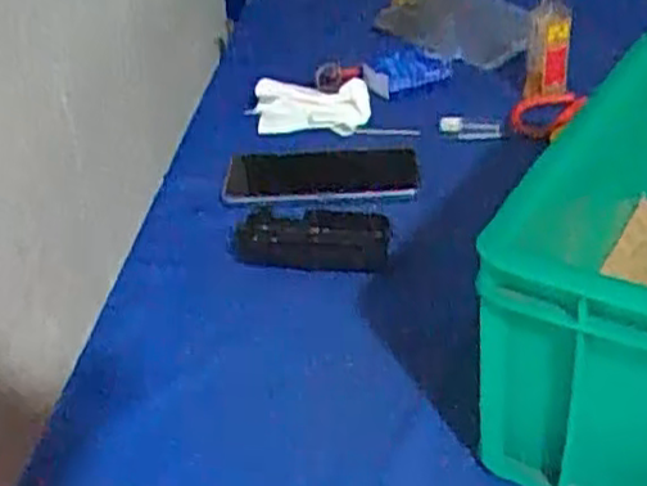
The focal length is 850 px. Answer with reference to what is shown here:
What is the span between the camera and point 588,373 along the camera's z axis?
15.19 inches

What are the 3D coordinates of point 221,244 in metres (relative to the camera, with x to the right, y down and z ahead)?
(-0.075, 0.001, 0.628)

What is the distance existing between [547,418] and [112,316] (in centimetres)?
36.4

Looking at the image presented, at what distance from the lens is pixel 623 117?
552 millimetres

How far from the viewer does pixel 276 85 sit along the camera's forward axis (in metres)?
0.761

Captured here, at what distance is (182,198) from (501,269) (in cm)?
33.6

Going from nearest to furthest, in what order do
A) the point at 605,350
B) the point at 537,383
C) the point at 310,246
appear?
the point at 605,350 < the point at 537,383 < the point at 310,246

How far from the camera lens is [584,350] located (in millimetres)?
374

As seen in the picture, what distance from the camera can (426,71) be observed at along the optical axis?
76.7cm

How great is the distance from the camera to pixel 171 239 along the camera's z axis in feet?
2.033

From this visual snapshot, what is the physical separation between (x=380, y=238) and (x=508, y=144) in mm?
200

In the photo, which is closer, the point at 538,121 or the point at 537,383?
the point at 537,383

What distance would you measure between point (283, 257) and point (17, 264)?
0.420 metres

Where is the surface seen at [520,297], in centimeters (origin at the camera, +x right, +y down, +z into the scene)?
(8.7, 2.4, 37.6)

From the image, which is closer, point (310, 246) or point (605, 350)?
point (605, 350)

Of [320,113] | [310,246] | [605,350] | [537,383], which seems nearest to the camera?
[605,350]

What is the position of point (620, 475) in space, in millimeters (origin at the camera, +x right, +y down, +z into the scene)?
(147, 114, 422)

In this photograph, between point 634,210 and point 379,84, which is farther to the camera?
point 379,84

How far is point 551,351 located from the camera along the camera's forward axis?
387mm

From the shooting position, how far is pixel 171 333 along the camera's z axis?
2.090 ft

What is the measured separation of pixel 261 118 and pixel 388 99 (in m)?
0.116

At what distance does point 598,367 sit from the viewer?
38.0 centimetres

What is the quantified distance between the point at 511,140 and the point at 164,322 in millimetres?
334
